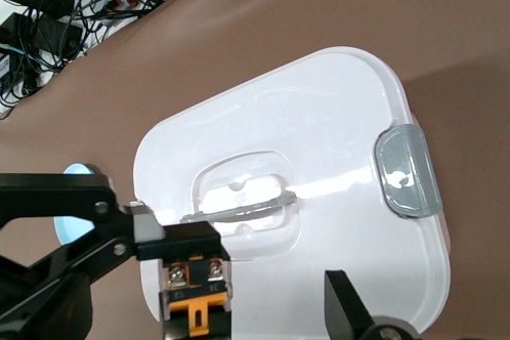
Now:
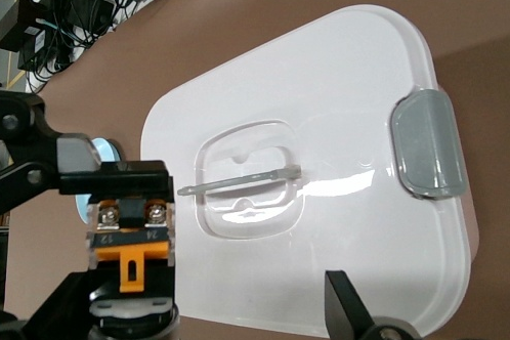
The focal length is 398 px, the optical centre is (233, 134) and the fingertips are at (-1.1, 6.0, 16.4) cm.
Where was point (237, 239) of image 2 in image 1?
[239, 260]
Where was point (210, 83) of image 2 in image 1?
[200, 116]
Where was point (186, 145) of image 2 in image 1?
[181, 175]
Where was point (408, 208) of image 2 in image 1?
[395, 226]
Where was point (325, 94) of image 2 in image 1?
[313, 127]
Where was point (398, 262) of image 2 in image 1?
[391, 273]
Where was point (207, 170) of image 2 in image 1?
[203, 198]
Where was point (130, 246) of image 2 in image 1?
[196, 299]
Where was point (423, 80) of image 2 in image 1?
[400, 114]
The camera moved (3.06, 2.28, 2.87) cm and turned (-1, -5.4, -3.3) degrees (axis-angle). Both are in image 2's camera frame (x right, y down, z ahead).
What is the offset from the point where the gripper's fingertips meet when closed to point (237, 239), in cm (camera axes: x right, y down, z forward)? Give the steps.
In image 1: (239, 260)
Lens distortion: small
Corrected for the turn = (239, 260) rotated by (1, 5.4, 3.3) degrees = (269, 254)
Disparity in x = 269 − 237 = 32 px
Pixels from centre = 269 − 233 = 36 px
Depth = (focal length × move right − pixels from centre × move ahead) ÷ disparity = (398 × 3.06 − 36 × 2.87) ÷ 32 = (1217.88 − 103.32) ÷ 32 = 1114.56 ÷ 32 = 34.8 cm
Right of the camera = (x − centre x) × depth ÷ focal length = (237 − 233) × 34.8 ÷ 398 = 0.3 cm
Down from the camera = (y − centre y) × depth ÷ focal length = (239 − 134) × 34.8 ÷ 398 = 9.2 cm
From the fingertips = (right, down, depth) − fingertips = (0.3, 9.2, 34.8) − (-1.1, 6.0, 16.4) = (1.4, 3.2, 18.4) cm
Between the fingers? no
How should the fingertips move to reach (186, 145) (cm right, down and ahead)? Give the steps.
In image 1: (181, 175)
Lens distortion: small
Corrected for the turn = (181, 175) rotated by (1, 5.4, 3.3) degrees = (217, 166)
Disparity in x = 217 − 186 = 31 px
Pixels from centre = 217 − 233 = -16 px
Depth = (focal length × move right − pixels from centre × move ahead) ÷ disparity = (398 × 3.06 − (-16) × 2.87) ÷ 31 = (1217.88 − (-45.92)) ÷ 31 = 1263.8 ÷ 31 = 40.8 cm
Right of the camera = (x − centre x) × depth ÷ focal length = (186 − 233) × 40.8 ÷ 398 = -4.8 cm
Down from the camera = (y − centre y) × depth ÷ focal length = (145 − 134) × 40.8 ÷ 398 = 1.1 cm
From the fingertips = (right, down, depth) − fingertips = (-4.8, 1.1, 40.8) − (-1.1, 6.0, 16.4) = (-3.7, -4.9, 24.4) cm
Between the fingers? no
